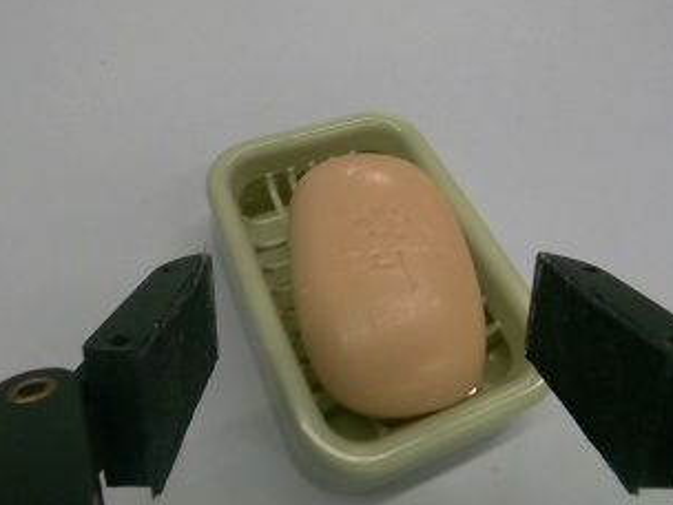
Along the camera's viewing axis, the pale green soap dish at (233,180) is 17.3 cm out.
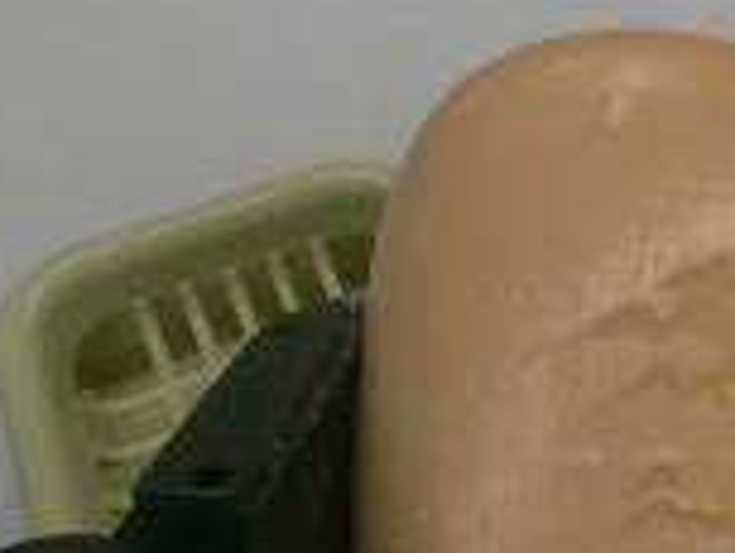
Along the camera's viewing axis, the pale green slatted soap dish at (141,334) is 20.8 cm out.
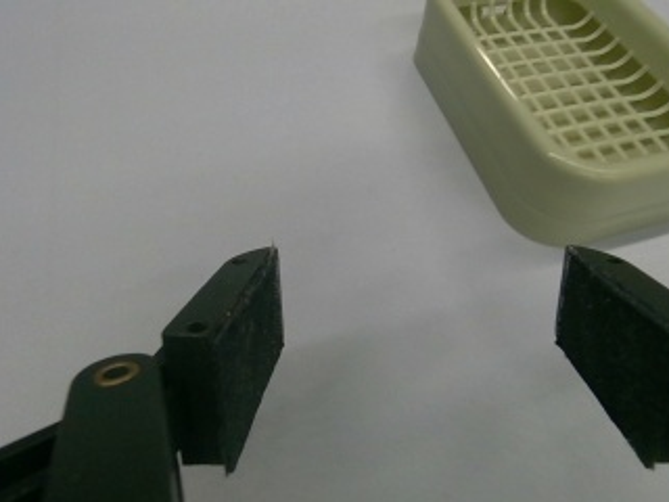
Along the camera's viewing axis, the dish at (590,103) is 16.2 cm out.
